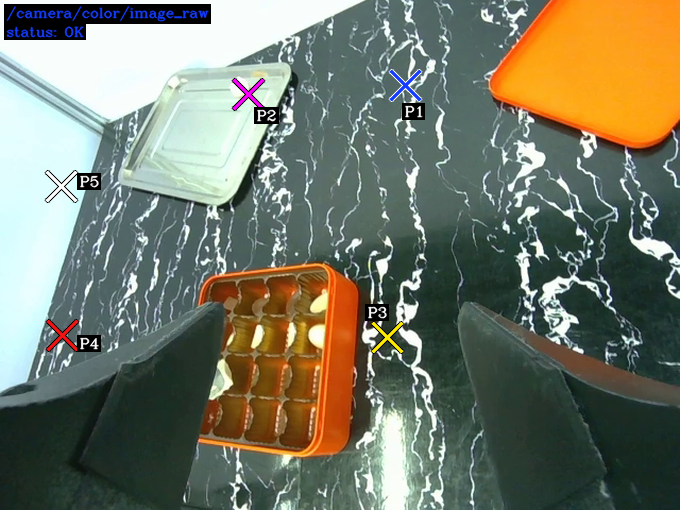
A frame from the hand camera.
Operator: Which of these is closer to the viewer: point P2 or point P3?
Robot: point P3
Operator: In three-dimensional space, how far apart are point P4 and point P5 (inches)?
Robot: 13.6
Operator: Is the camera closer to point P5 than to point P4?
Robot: nope
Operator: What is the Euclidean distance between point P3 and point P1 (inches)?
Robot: 12.8
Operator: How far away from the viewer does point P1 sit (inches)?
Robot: 21.1
